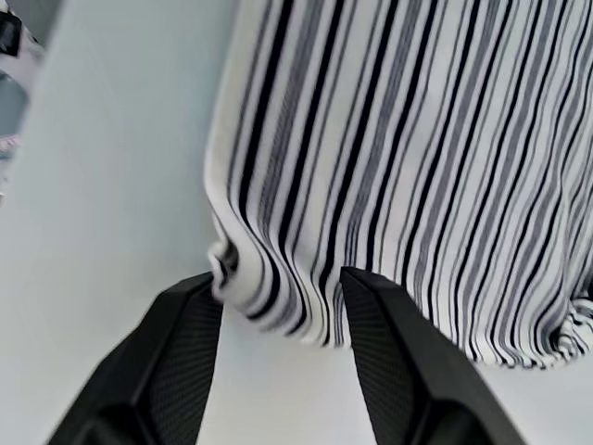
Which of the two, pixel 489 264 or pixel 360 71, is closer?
pixel 360 71

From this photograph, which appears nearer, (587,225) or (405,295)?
(405,295)

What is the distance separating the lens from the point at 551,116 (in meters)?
0.125

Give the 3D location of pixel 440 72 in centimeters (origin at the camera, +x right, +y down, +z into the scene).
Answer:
(5.5, -6.3, 10.4)

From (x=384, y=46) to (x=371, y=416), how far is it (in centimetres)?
11.4

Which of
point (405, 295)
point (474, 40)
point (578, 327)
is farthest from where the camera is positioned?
point (578, 327)

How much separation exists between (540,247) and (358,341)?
12.1cm

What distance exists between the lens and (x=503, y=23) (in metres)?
0.108

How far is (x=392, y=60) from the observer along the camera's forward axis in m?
0.097

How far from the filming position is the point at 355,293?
84mm

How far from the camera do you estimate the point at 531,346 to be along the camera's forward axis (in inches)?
6.18

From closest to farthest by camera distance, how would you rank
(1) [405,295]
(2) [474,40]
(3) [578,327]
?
(1) [405,295]
(2) [474,40]
(3) [578,327]

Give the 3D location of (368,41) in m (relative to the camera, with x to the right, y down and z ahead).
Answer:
(0.024, -0.065, 0.091)

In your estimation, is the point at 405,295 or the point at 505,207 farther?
the point at 505,207

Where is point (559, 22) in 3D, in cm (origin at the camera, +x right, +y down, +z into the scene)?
(11.2, -9.2, 11.4)

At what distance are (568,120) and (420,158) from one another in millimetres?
81

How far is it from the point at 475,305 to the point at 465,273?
0.021m

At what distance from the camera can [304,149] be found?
0.094m

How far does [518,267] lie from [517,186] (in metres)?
0.041

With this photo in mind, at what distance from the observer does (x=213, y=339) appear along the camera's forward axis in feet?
0.277

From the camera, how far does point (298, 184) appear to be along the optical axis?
3.80 inches

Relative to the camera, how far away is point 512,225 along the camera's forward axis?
0.441 feet

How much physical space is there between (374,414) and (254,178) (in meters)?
0.076
